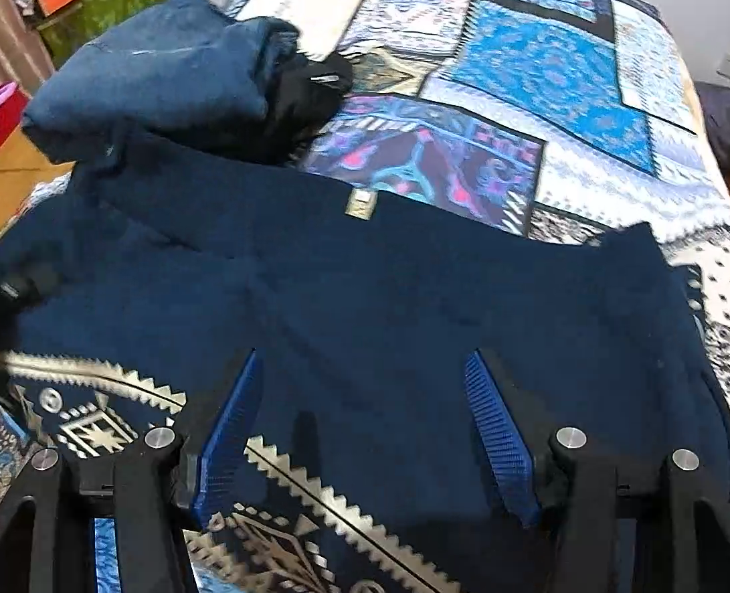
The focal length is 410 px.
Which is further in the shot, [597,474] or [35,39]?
[35,39]

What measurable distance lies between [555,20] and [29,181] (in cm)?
90.1

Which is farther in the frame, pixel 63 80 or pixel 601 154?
pixel 601 154

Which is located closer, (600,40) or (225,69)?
(225,69)

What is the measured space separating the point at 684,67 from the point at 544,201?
17.75 inches

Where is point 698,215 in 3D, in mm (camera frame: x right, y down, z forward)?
(305, -65, 283)

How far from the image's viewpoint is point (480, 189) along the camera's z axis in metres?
0.31

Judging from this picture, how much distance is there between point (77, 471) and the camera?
6.6 centimetres

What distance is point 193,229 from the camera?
0.23m

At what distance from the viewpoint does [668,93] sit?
1.323ft

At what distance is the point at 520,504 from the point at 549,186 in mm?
304

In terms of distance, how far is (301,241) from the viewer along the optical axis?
22.9cm

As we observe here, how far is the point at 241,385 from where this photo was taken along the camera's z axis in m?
0.10

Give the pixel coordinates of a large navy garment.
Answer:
[441, 294]

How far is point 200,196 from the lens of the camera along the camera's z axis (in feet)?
0.78

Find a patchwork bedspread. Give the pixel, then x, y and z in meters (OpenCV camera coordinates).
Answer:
[548,67], at (0.236, -0.284, 0.429)

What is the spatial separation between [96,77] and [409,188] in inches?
10.93

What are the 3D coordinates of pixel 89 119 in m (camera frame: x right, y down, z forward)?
(-0.220, -0.135, 0.254)

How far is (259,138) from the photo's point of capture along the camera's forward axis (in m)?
0.30
